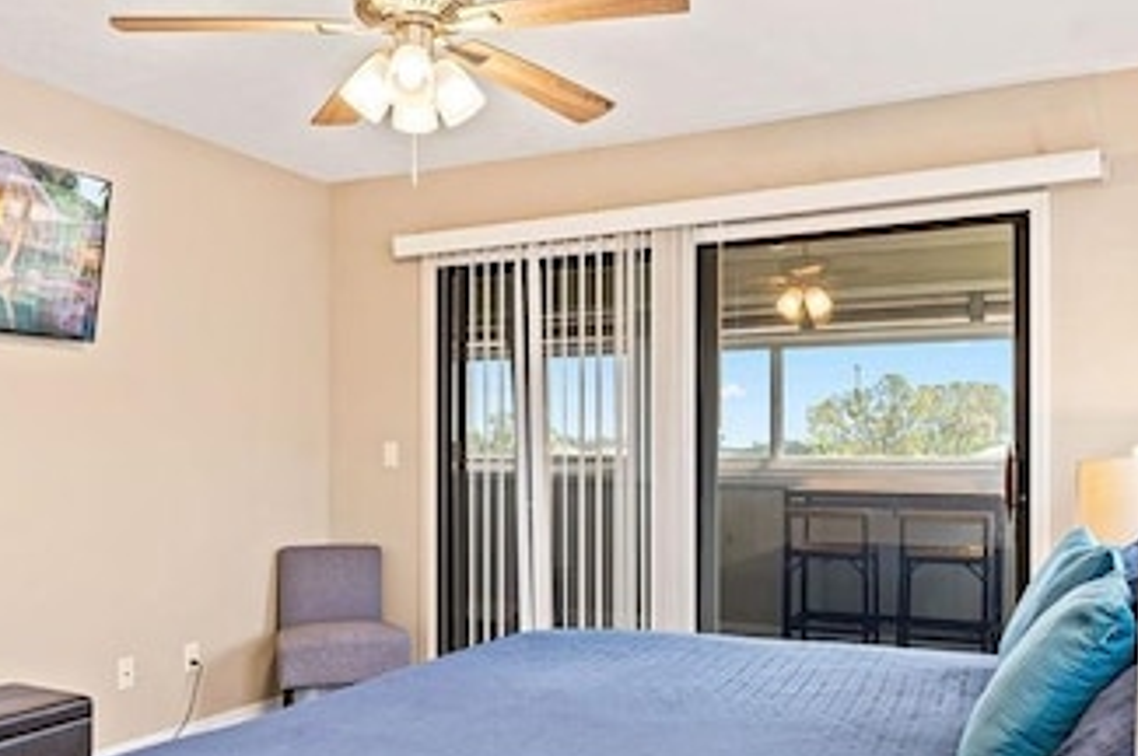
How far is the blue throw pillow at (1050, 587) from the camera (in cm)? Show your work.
Opposite edges: (998, 646), (1116, 553)
Physical size ≈ 30.3 cm
Apparent size = √((1116 - 998)² + (646 - 553)²) = 150 px
Focal length ≈ 1100 px
Depth = focal length · physical size / apparent size = 1100 · 30.3 / 150 = 222.2 cm
